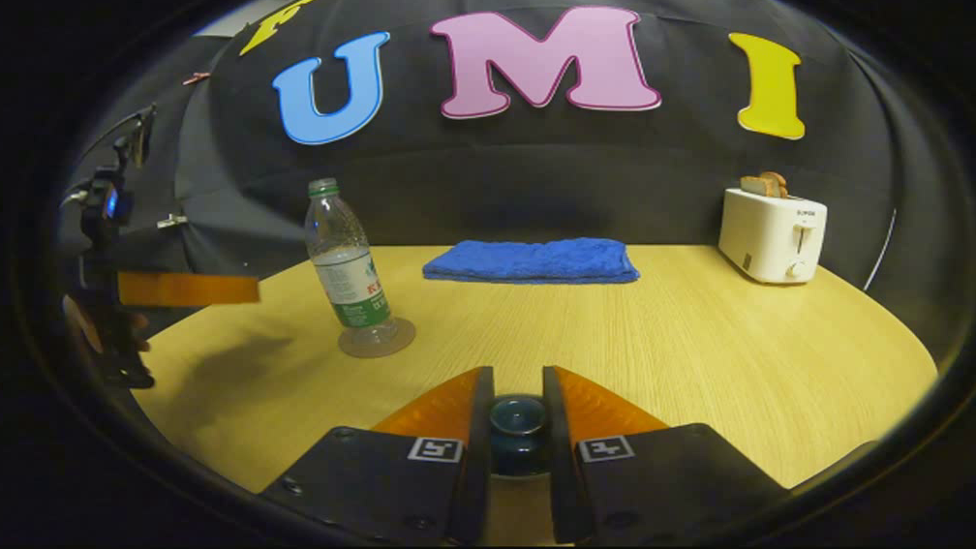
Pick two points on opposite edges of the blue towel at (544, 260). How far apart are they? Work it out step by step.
Physical size ≈ 36.9 cm
Edges: (432, 260), (628, 260)
Size in the image = 628 − 432 = 196 px
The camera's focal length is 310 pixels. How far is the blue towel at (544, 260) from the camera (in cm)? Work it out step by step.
Depth = focal length × physical size / size in the image = 310 × 36.9 / 196 = 58.4 cm
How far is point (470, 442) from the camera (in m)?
0.078
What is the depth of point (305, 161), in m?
0.618
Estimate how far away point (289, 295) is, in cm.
49.8
